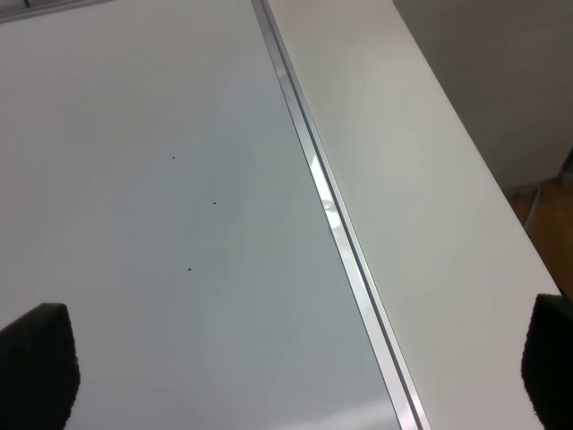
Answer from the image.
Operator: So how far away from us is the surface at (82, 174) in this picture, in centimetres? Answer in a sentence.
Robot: In this image, the depth of the surface at (82, 174) is roughly 47.4 centimetres.
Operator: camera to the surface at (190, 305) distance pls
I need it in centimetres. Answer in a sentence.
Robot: Along the camera's viewing axis, the surface at (190, 305) is 39.4 centimetres out.
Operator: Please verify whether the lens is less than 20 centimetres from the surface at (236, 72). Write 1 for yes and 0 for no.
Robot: 0
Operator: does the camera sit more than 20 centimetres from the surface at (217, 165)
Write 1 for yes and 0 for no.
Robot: 1
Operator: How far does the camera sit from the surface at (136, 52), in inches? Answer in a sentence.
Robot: Looking through the camera, the surface at (136, 52) is about 22.7 inches away.
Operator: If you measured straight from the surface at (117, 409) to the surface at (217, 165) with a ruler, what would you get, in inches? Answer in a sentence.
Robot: The surface at (117, 409) and the surface at (217, 165) are 8.5 inches apart.
